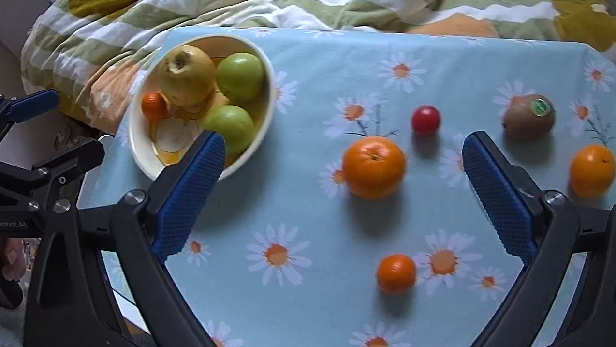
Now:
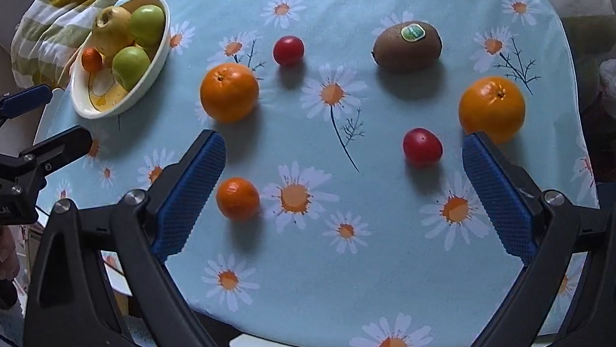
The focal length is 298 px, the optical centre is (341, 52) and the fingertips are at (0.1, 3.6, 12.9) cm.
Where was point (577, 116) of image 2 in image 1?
out of view
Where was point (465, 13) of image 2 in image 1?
[560, 81]
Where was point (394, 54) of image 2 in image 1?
[523, 127]
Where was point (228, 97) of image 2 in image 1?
[385, 178]
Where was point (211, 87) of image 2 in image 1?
[364, 167]
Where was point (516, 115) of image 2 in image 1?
[612, 176]
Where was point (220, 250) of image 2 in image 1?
[367, 320]
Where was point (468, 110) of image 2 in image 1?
[580, 174]
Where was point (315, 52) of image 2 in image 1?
[445, 120]
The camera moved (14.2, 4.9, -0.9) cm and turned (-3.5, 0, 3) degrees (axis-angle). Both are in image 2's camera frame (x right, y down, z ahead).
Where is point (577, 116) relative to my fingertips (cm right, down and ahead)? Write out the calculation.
Same point in image 1: out of view, so can't triangulate
Depth by eye ≈ 18.8 cm
Right of the camera ≈ 19.9 cm
Down from the camera ≈ 5.4 cm
From the fingertips = (right, down, depth) − fingertips = (19.9, 5.4, 18.8) − (0.1, 3.6, 12.9) = (19.8, 1.8, 5.9) cm
Would the fingertips close on that exact spot? no
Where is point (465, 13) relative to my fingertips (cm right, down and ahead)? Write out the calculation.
Same point in image 1: (560, 81)
Lens distortion: too large to triangulate
Depth by eye ≈ 31.6 cm
Right of the camera ≈ 14.1 cm
Down from the camera ≈ -4.4 cm
From the fingertips = (right, down, depth) − fingertips = (14.1, -4.4, 31.6) − (0.1, 3.6, 12.9) = (14.0, -8.0, 18.7) cm
Would the fingertips close on that exact spot? no
